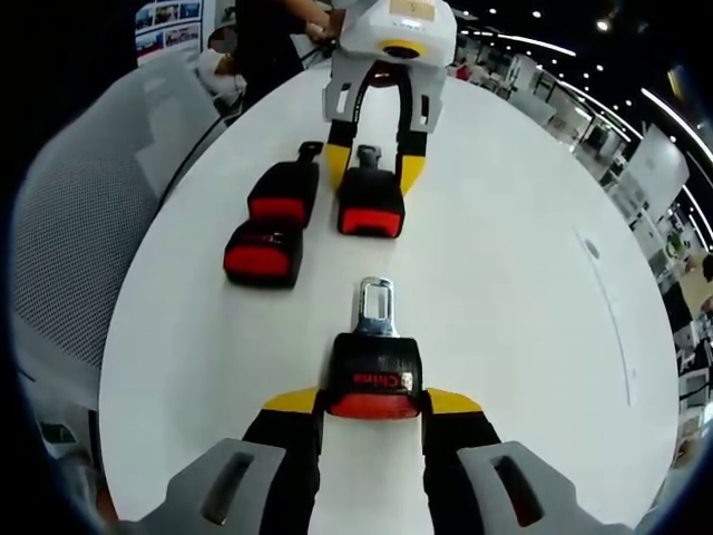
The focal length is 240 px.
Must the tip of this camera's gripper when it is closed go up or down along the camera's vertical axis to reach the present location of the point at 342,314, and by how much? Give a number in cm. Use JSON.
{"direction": "up", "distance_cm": 3.6}

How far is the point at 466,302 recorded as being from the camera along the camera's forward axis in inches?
6.94

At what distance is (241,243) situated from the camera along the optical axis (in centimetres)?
14.1

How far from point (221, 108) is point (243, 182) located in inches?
68.14

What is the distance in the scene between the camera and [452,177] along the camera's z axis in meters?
0.273

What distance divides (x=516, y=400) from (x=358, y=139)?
0.352 metres

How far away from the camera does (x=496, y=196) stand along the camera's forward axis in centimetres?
26.9

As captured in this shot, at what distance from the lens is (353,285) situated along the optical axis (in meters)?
0.172

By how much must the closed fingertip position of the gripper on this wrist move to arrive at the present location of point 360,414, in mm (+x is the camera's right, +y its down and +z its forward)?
(-6, 10, -17)

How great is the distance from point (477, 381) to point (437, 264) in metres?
0.100

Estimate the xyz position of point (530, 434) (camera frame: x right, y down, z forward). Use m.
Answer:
(0.132, 0.125, 0.121)

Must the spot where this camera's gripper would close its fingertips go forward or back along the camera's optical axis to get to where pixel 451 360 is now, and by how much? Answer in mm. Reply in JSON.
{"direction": "forward", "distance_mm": 25}

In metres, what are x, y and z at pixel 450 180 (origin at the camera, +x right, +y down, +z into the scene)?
(0.109, -0.123, 0.269)

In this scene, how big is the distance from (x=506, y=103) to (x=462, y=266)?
4.706 feet

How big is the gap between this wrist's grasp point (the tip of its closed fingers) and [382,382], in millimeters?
16

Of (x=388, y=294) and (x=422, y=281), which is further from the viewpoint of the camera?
(x=422, y=281)

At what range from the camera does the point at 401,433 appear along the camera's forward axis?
12.2 cm

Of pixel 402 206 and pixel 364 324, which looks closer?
pixel 364 324

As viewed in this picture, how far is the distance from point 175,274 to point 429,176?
0.290 metres

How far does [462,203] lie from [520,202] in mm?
121

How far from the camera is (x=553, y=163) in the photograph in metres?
0.454

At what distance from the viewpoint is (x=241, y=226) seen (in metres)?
0.153

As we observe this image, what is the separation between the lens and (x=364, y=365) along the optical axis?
11.6 centimetres

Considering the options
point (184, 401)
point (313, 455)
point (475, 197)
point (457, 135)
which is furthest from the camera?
point (457, 135)

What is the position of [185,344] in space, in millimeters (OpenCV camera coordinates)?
(-128, 49, 129)

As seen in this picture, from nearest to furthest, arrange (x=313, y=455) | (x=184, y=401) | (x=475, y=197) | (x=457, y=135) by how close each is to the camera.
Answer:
(x=313, y=455), (x=184, y=401), (x=475, y=197), (x=457, y=135)

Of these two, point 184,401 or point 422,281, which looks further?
point 422,281
